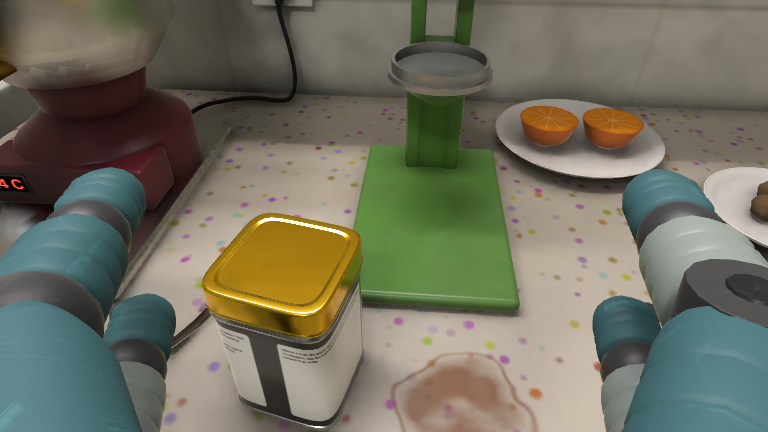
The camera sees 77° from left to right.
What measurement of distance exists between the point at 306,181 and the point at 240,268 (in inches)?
11.22

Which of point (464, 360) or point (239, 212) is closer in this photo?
point (464, 360)

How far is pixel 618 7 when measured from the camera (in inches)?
25.05

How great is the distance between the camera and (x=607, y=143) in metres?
0.58

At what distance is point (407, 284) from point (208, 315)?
16.5 centimetres

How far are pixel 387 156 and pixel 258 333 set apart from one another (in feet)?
1.10

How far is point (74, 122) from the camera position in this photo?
0.48m

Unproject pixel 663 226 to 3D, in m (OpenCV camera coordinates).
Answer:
(0.053, 0.002, 0.092)

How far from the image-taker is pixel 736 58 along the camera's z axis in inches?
26.09

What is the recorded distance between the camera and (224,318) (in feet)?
0.90

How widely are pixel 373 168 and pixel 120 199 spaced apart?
45.0cm

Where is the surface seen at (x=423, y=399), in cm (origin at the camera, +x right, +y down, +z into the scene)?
(2.8, 12.8, 33.9)

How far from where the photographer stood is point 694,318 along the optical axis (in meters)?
0.07

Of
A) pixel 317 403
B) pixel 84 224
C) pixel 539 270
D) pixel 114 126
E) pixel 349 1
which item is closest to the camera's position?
pixel 84 224

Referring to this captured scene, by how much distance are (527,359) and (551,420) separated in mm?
49

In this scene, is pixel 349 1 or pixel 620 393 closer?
pixel 620 393

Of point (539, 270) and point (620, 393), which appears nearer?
point (620, 393)

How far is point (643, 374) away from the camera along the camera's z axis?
0.07 m

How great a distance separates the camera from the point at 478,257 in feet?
1.42

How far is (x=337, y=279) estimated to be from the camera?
27.0cm

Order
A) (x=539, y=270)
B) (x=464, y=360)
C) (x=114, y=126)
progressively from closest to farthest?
(x=464, y=360)
(x=539, y=270)
(x=114, y=126)

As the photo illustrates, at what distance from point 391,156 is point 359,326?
0.28m

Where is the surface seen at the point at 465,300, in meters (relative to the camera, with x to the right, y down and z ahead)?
(0.066, 0.069, 0.396)
